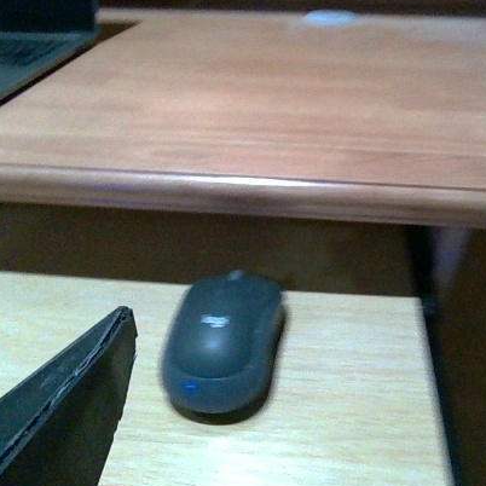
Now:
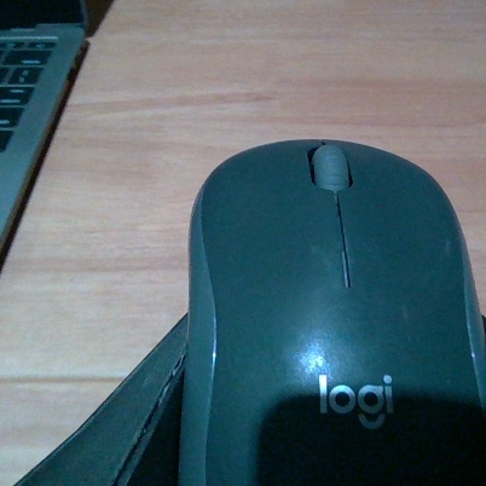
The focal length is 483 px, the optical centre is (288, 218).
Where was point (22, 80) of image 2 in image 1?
[49, 49]
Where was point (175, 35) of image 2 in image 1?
[151, 43]
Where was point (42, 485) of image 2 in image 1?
on the gripper
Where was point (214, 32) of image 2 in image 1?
[176, 43]
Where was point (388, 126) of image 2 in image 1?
[262, 75]
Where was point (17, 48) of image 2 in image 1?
[52, 40]
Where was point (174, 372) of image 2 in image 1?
on the gripper
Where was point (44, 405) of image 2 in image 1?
[5, 139]
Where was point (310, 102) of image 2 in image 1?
[218, 66]
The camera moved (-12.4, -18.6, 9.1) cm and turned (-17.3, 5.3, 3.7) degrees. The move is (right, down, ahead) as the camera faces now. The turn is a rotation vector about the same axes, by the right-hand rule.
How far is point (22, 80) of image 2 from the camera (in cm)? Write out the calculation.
Same point in image 1: (49, 49)
Lens distortion: small
With the camera's turn undone = (49, 49) rotated by (17.3, -5.3, -3.7) degrees = (-78, -135)
Shift in y = -135 - 80 = -215 px
Pixels from centre = -135 - 218 = -353 px
Depth = (focal length × move down - pixels from centre × move ahead) / shift = (483 × (-18.6) - (-353) × 9.1) / (-215) = (-8983.8 - (-3212.3)) / (-215) = -5771.5 / (-215) = 26.8 cm
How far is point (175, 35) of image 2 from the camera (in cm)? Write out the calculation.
Same point in image 1: (151, 43)
Lens distortion: small
With the camera's turn undone = (151, 43) rotated by (17.3, -5.3, -3.7) degrees = (52, -146)
Shift in y = -146 - 35 = -181 px
Pixels from centre = -146 - 218 = -364 px
Depth = (focal length × move down - pixels from centre × move ahead) / shift = (483 × (-18.6) - (-364) × 9.1) / (-181) = (-8983.8 - (-3312.4)) / (-181) = -5671.4 / (-181) = 31.3 cm
